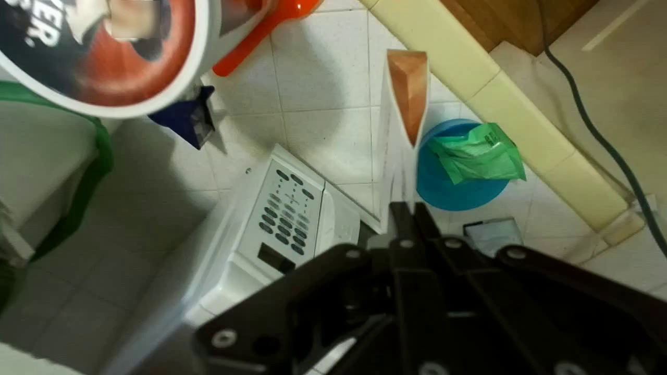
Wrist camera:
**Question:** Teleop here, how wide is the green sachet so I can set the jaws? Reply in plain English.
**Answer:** 9.5 centimeters wide.

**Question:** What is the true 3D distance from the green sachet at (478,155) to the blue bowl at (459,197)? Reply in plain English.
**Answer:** Roughly 7.4 centimeters.

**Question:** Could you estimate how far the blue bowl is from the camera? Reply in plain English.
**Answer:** Somewhere near 49.3 centimeters.

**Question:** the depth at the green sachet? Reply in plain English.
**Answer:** Somewhere near 43.8 centimeters.

